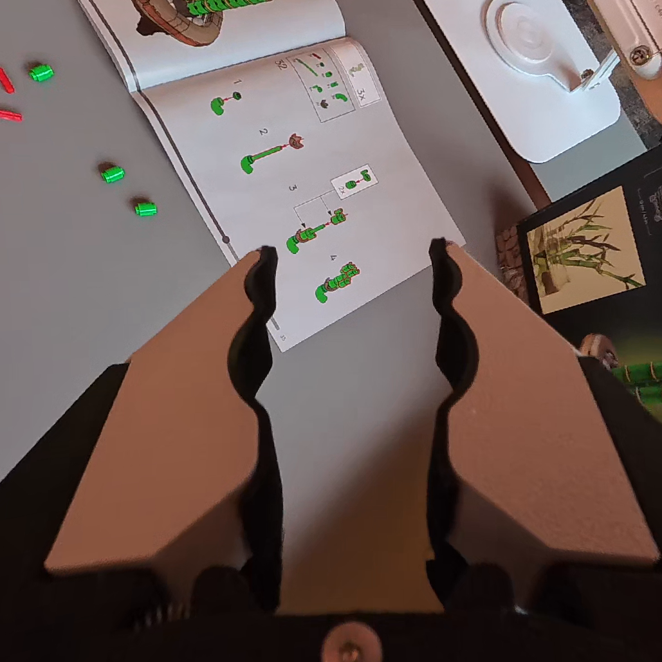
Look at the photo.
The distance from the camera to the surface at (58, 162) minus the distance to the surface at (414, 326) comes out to -6.3 cm.
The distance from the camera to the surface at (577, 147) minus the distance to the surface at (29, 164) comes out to 16.0 cm.
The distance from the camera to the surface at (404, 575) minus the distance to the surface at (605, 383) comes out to 25.5 cm.
